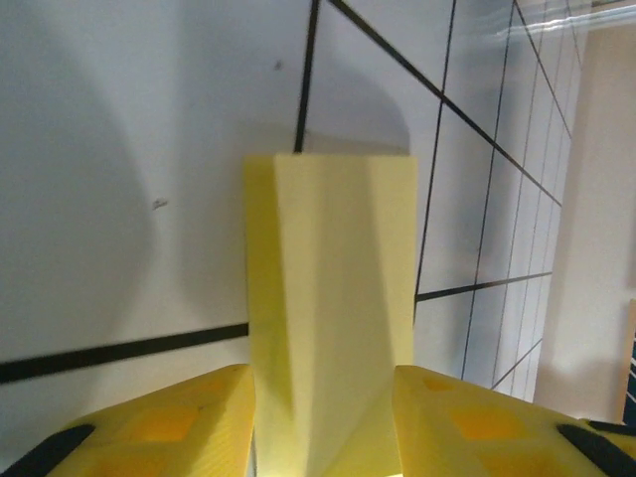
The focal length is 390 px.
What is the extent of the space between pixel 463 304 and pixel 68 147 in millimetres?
245

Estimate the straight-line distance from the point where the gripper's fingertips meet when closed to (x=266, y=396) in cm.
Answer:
2.6

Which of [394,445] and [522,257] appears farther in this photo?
[522,257]

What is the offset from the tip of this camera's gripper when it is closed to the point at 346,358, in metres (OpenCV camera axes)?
(0.008, 0.004, 0.035)

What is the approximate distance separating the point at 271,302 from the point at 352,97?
0.246ft

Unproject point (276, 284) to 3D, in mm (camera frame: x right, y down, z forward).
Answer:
(-10, 12, 104)

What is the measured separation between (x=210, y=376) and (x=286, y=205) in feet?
0.148

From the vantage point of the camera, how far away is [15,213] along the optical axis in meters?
0.064

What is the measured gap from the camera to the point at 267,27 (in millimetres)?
101

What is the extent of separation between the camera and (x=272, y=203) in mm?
100

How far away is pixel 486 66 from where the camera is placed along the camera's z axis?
0.238 meters

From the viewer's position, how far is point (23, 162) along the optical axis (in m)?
0.064

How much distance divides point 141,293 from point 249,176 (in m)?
0.039

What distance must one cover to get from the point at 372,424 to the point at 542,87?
14.48 inches

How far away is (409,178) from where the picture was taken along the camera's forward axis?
15.8 centimetres

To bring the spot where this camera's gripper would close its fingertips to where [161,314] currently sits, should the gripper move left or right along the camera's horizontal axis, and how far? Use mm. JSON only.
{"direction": "left", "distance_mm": 36}

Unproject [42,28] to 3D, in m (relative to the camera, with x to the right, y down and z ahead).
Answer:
(-0.045, -0.035, 0.064)

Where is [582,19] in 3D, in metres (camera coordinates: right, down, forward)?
(0.358, -0.297, 0.523)

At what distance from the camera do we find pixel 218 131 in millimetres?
93

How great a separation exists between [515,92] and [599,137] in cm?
42.8

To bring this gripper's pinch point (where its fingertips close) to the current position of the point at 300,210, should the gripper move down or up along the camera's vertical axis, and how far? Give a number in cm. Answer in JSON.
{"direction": "up", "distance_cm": 4.2}

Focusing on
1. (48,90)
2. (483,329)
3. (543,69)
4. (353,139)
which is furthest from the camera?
(543,69)

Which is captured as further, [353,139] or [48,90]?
[353,139]

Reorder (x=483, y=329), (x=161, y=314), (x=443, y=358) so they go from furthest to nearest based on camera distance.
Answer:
(x=483, y=329)
(x=443, y=358)
(x=161, y=314)

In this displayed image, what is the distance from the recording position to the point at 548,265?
1.778 ft

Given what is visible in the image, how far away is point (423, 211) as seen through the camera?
0.191 m

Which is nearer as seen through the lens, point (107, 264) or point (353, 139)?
point (107, 264)
